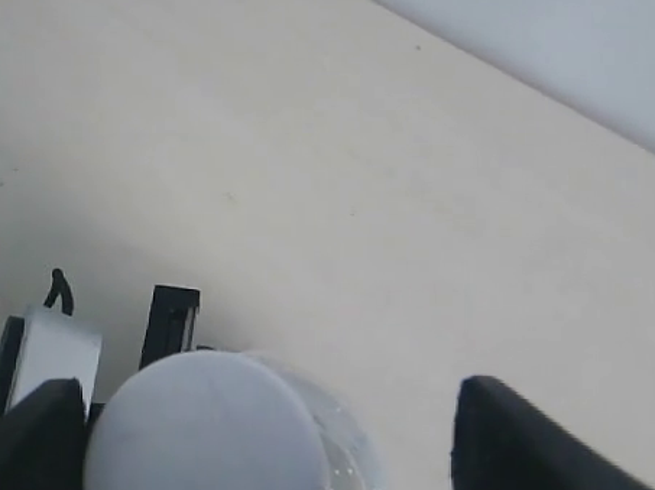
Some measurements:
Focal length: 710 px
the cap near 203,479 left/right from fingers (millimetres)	left by 11
